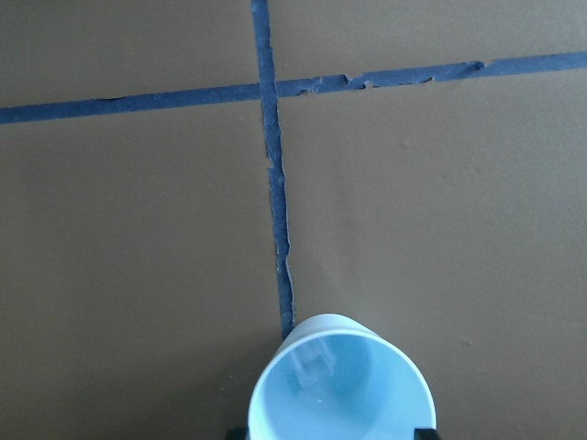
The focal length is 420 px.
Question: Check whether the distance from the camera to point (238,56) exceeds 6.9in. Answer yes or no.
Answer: Yes

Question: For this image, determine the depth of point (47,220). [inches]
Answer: 10.2

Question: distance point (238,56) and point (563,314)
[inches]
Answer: 9.9

